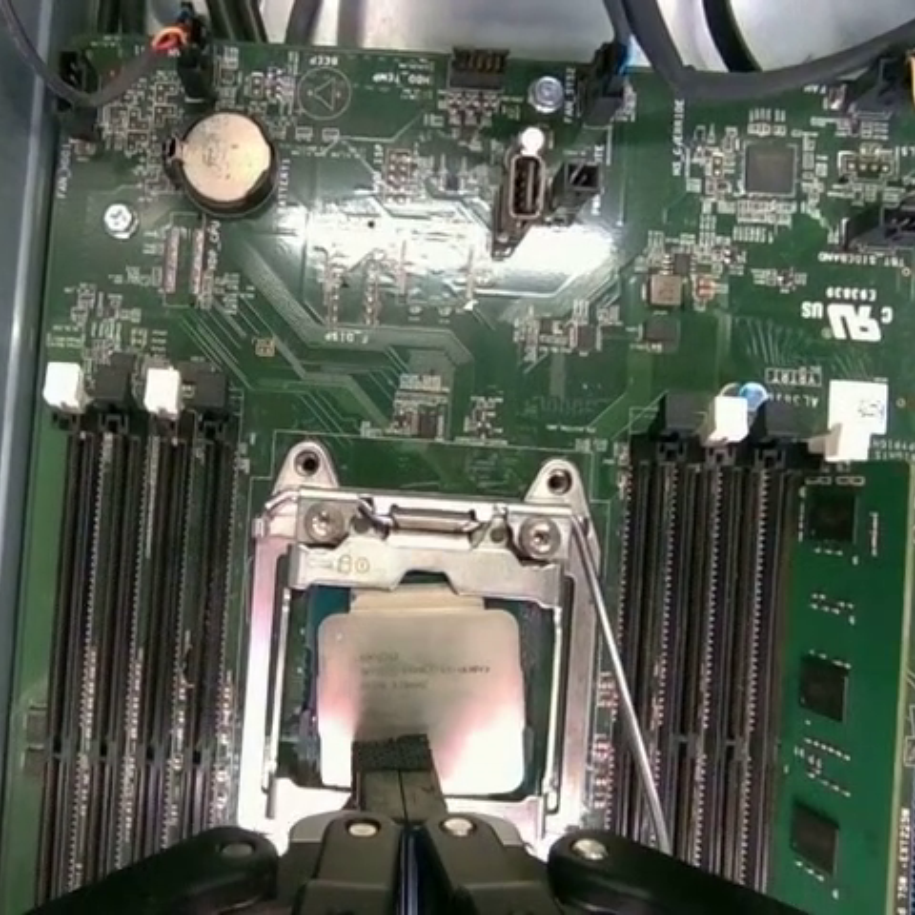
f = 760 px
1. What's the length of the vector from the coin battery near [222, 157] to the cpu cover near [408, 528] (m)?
0.091 m.
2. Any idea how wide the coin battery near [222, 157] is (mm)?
24 mm.
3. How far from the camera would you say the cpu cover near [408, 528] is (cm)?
16.3 cm.
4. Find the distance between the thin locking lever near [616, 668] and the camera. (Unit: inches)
6.5 in.
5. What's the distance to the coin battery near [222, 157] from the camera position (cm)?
16.6 cm.
